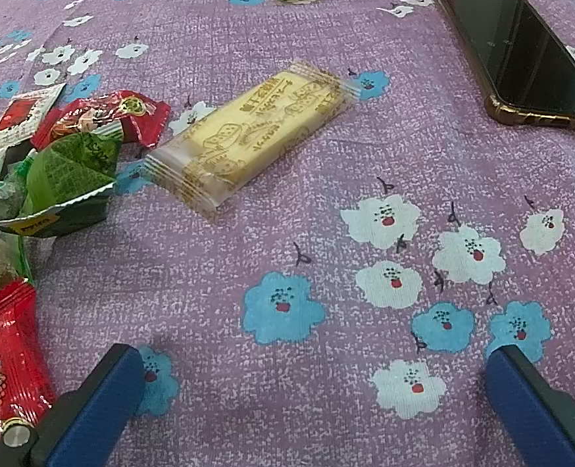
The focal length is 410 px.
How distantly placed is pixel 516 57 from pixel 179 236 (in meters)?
0.200

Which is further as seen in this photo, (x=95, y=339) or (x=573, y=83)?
(x=573, y=83)

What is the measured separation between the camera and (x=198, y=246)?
13.9 centimetres

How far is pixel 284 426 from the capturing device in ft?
0.332

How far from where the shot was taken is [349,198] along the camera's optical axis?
14.6cm

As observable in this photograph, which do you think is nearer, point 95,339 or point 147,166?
point 95,339

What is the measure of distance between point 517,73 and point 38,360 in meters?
0.248

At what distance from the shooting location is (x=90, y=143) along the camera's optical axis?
0.144 m

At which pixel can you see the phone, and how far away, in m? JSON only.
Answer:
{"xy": [524, 58], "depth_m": 0.186}

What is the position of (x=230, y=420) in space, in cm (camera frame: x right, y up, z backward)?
(-1.6, -5.2, -10.3)

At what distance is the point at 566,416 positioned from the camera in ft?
0.211

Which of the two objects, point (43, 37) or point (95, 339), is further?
point (43, 37)

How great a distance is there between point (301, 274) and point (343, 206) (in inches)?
1.22

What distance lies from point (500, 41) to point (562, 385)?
0.195 meters

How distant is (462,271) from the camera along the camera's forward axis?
12.4 centimetres

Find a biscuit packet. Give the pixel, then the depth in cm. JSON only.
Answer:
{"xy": [252, 137], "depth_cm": 15.6}

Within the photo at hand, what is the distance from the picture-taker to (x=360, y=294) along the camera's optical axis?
123mm

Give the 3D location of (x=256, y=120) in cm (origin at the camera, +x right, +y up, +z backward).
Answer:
(-1.3, 4.6, -16.2)

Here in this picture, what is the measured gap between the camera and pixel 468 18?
213mm
